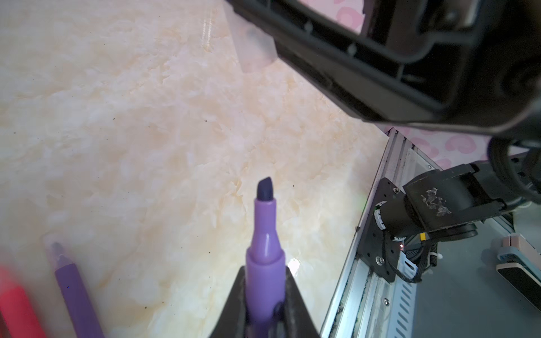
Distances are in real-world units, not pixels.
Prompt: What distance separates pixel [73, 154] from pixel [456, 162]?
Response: 32.4 in

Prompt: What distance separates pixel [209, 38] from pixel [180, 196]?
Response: 14.6 in

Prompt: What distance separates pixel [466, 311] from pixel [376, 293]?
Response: 7.9 in

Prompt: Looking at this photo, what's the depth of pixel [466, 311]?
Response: 13.4 in

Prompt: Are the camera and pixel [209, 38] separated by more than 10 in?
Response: yes

